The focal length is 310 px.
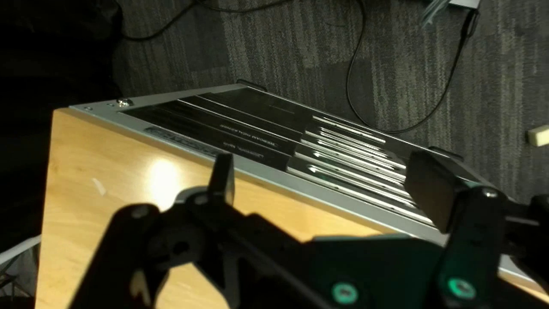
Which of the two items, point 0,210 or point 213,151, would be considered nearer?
point 213,151

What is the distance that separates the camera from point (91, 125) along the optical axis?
1.239ft

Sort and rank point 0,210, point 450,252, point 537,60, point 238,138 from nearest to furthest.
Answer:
point 450,252
point 238,138
point 0,210
point 537,60

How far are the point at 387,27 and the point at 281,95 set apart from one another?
444 mm

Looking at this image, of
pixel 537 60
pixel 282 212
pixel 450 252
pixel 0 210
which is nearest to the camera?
pixel 450 252

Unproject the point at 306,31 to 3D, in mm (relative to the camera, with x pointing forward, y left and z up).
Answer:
(1147, -107, 438)

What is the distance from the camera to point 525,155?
111.0 centimetres

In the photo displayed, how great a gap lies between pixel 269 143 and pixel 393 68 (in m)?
0.81

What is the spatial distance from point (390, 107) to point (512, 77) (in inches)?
15.69

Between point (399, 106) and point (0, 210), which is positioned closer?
point (0, 210)

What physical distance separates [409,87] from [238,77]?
0.64m

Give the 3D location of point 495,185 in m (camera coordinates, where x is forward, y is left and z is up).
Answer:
(1.151, -0.802, -0.127)

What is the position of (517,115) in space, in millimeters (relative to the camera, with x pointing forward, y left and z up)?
(1085, -831, 122)

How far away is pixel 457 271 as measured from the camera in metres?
0.07

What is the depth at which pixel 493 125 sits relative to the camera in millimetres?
1106

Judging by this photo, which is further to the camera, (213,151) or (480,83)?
(480,83)

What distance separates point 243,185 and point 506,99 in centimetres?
111.9

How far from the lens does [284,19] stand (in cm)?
115.1

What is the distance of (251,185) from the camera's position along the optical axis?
1.168 ft

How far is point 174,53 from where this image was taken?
125.4 cm

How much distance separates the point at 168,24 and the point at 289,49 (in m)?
0.49

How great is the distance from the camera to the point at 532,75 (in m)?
1.05

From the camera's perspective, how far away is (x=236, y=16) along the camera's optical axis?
3.868 ft
